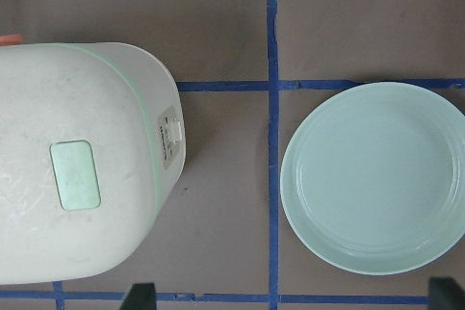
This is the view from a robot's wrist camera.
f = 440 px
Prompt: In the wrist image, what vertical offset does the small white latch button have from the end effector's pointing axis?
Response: I'd say 3.4 cm up.

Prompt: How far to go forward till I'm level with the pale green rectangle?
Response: I'd say 12.4 cm.

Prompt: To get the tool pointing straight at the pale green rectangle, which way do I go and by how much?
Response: About 12.7 cm to the left and 1.7 cm up.

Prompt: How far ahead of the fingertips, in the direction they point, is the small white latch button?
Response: Still 22.3 cm.

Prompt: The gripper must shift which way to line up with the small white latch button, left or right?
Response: Should be left.

